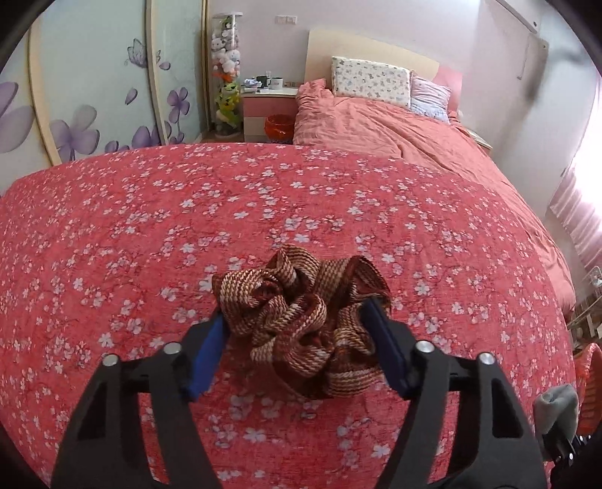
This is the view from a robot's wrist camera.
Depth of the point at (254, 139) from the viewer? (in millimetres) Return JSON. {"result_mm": 1687}
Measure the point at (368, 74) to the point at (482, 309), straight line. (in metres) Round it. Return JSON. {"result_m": 1.85}
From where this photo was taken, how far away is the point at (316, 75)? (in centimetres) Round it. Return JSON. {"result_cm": 148}
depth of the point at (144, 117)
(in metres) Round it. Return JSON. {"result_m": 0.93}
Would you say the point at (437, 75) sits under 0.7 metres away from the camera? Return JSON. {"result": false}
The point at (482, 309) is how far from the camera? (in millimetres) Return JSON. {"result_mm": 139}
